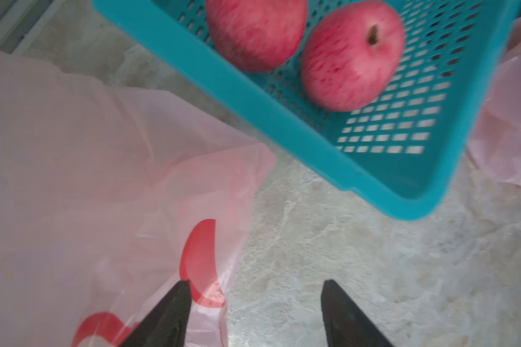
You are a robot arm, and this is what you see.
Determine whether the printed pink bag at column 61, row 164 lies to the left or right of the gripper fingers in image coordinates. Left
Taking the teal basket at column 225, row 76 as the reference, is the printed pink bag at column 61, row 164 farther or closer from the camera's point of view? Farther
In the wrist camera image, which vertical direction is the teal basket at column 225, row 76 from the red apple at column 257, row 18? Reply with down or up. Down
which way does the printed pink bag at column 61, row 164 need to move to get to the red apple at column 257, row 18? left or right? Right
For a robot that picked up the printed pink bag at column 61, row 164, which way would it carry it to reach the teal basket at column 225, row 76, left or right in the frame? Right
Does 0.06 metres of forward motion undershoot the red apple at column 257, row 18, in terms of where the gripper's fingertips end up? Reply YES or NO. YES
